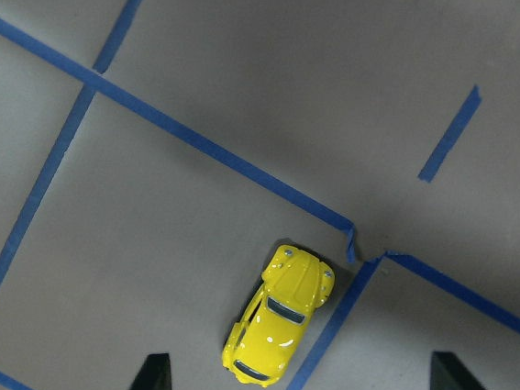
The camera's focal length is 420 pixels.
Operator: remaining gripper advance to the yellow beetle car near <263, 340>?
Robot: About 12.6 cm along the axis.
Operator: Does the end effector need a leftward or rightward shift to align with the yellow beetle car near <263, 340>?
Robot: Should be left.
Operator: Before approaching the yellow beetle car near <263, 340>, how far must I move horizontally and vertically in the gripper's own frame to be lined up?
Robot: It's 1.6 cm left and 4.9 cm down in the gripper's frame.
